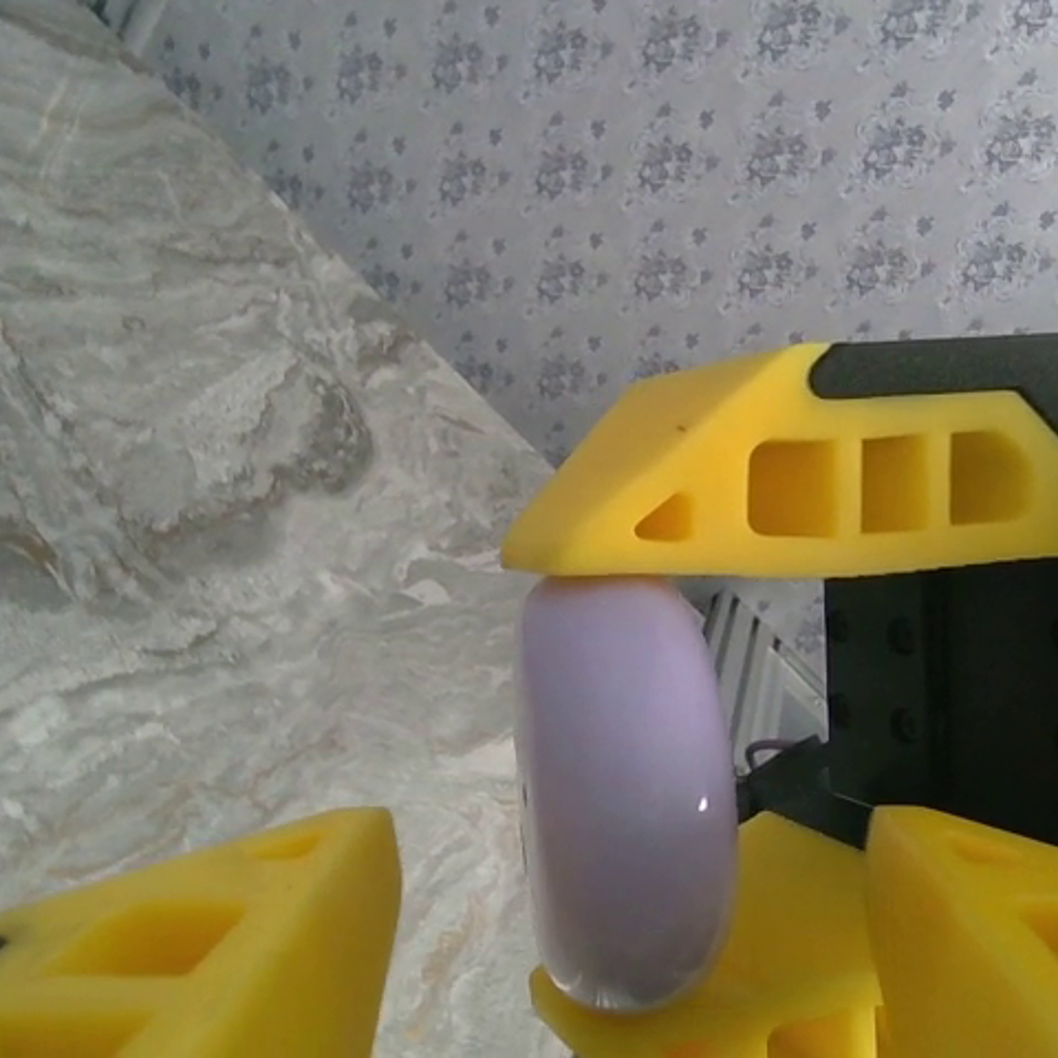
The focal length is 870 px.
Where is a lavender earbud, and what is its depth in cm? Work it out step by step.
Pixel: (620, 726)
Endpoints: (614, 579), (639, 1008)
Span in pixels = √((639 - 614)² + (1008 - 579)²) = 430 px
True span ≈ 4.3 cm
Depth = focal length × true span / span in pixels = 870 × 4.3 / 430 = 8.7 cm
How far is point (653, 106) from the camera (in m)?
0.665
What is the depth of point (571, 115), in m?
0.682
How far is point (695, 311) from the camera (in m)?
0.728
